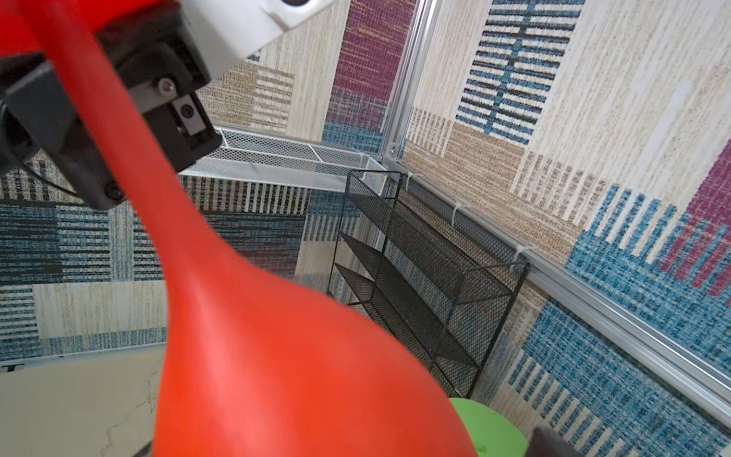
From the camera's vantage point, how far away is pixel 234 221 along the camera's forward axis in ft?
2.299

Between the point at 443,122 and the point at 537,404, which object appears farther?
the point at 443,122

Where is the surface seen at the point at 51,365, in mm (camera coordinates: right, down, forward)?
(-530, 218, 567)

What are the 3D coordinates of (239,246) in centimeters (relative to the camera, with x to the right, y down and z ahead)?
(-26.4, 3.7, 72.6)

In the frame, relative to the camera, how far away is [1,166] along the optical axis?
0.198m

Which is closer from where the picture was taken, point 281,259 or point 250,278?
point 250,278

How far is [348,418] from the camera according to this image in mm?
63

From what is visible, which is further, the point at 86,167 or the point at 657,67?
the point at 657,67

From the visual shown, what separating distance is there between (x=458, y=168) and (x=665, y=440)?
1.443ft

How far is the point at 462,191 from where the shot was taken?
24.75 inches

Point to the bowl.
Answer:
(322, 403)

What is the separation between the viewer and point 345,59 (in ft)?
2.220

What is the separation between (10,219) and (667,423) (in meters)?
0.915

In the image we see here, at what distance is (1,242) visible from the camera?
532mm

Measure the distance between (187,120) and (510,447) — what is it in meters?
0.275

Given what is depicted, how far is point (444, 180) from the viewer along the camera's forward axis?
66.6cm

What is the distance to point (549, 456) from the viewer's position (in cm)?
8.3

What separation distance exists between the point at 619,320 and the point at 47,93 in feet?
1.565
